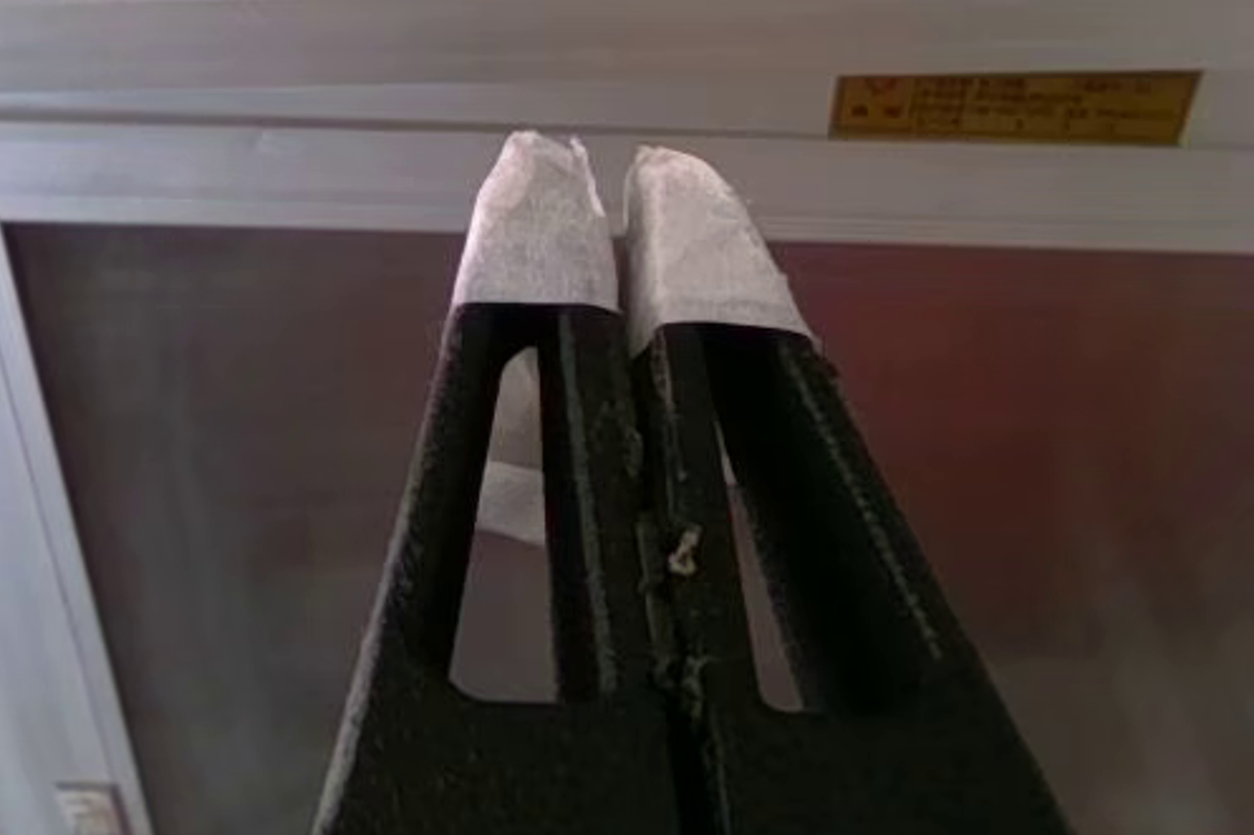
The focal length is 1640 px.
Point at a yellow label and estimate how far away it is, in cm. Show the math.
Location: (1030, 104)
Edges: (833, 108), (1189, 108)
Span in pixels = 1189 − 833 = 356 px
True span ≈ 8.5 cm
Depth = focal length × true span ÷ span in pixels = 1640 × 8.5 ÷ 356 = 39.2 cm
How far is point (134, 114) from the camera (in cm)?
42.1
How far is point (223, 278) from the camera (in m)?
0.454
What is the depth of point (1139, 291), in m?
0.431
